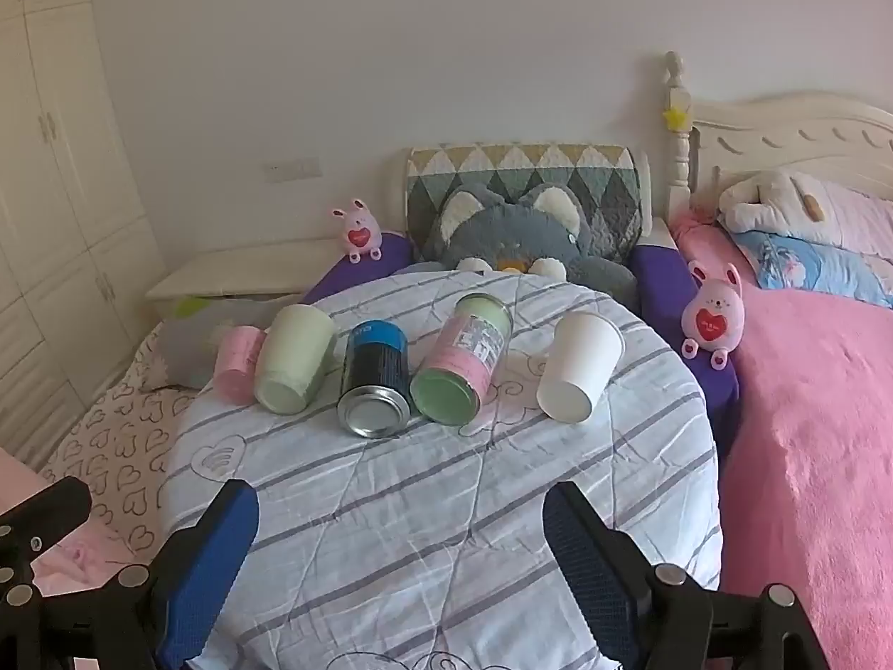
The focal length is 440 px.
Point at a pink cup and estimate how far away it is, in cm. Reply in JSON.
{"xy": [238, 352], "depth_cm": 46.2}
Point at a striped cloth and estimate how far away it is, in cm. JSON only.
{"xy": [400, 596], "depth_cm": 27.0}
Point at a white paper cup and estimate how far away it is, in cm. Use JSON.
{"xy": [586, 352], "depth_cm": 35.6}
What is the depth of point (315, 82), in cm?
124.0
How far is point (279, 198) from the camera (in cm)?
158.2
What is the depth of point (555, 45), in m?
0.929
